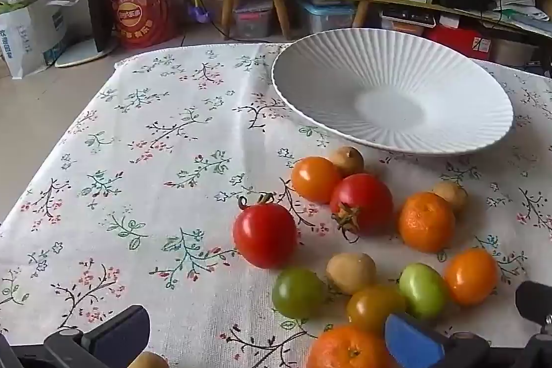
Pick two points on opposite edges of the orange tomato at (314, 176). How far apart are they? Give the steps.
Physical size ≈ 2.9 cm
Edges: (304, 197), (325, 158)
Size in pixels = √((325 − 304)² + (197 − 158)²) = 44 px
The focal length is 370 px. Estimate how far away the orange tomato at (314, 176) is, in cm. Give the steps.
Distance from the camera = focal length × physical size / size in pixels = 370 × 2.9 / 44 = 24.4 cm
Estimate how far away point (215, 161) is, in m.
0.278
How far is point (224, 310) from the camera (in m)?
0.201
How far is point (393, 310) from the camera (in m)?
0.176
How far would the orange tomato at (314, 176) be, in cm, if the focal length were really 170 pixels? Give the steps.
Distance from the camera = focal length × physical size / size in pixels = 170 × 2.9 / 44 = 11.2 cm
